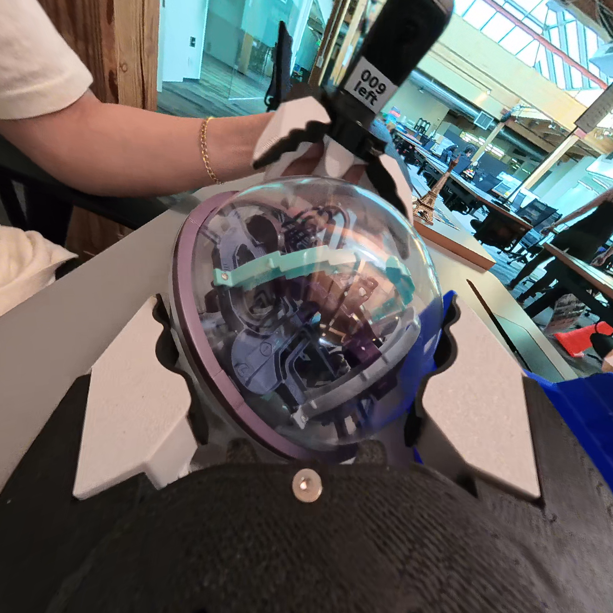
Q: camera to the surface at (322, 162) longer than camera to the surface at (610, 95)? Yes or no?
A: no
Q: camera to the surface at (165, 476) longer than camera to the surface at (112, 271)? Yes or no?
A: no
Q: camera to the surface at (588, 249) longer than camera to the surface at (457, 337)? Yes or no?
A: yes
Q: How much distance lies between the surface at (26, 105) and the surface at (610, 95), point to point? Reply in plain English.
A: The surface at (26, 105) and the surface at (610, 95) are 378.9 cm apart.
Q: Tell me the distance between the camera and the surface at (26, 105). Reply in plain English.
A: The estimated depth of the surface at (26, 105) from the camera is 23.9 cm.
Q: What's the spatial distance between the surface at (165, 476) and the surface at (588, 249)? Reply in plain English.
A: The straight-line distance between the surface at (165, 476) and the surface at (588, 249) is 325.1 cm.
